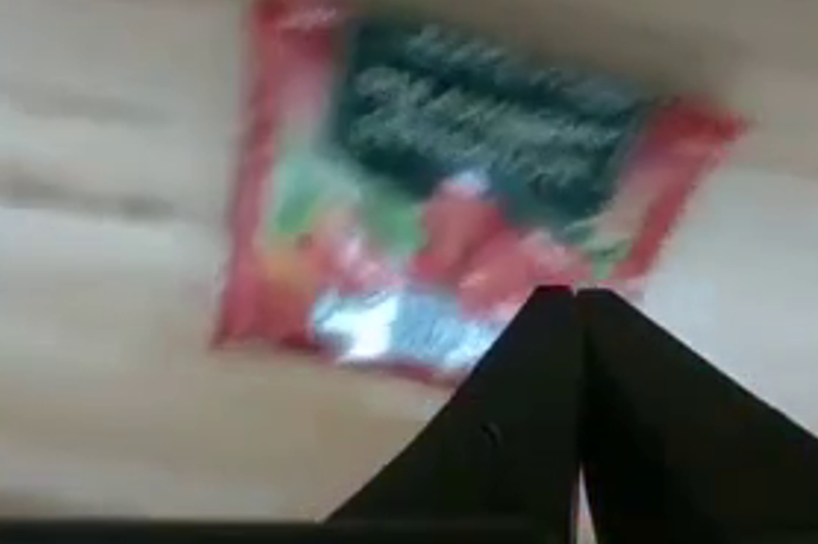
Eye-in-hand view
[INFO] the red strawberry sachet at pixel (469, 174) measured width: 64 mm.
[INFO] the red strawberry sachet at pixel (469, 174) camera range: 136 mm.
